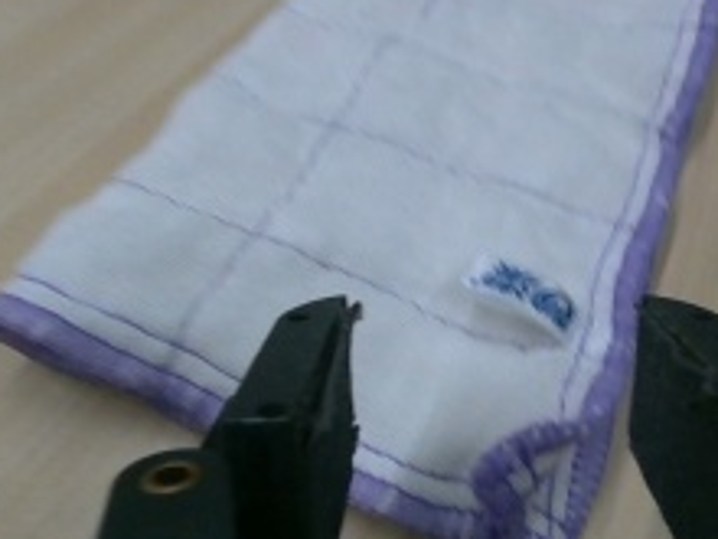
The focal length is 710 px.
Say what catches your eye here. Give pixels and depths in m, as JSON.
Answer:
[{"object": "small blue label", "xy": [523, 292], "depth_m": 0.168}]

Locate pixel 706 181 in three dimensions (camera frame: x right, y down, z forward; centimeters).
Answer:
(10.4, -2.6, 20.2)

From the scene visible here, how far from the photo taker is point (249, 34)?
0.24m

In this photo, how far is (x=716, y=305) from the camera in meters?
0.17

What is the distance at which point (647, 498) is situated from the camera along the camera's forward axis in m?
0.14

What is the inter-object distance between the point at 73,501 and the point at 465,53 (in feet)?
0.58

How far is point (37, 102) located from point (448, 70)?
0.13 meters

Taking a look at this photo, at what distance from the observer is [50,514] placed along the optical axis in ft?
0.47

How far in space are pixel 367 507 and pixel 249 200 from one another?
3.62 inches

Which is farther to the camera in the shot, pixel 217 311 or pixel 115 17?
pixel 115 17

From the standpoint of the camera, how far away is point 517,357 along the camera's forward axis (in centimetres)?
16.2

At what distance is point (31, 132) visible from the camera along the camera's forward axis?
214 mm

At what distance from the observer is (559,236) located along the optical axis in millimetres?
186

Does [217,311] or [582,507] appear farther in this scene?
[217,311]

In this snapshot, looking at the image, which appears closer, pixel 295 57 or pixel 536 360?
pixel 536 360

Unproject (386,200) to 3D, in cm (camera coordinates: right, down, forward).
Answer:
(0.8, -1.9, 19.7)

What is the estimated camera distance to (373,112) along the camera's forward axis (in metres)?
0.22

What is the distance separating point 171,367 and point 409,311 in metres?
0.06
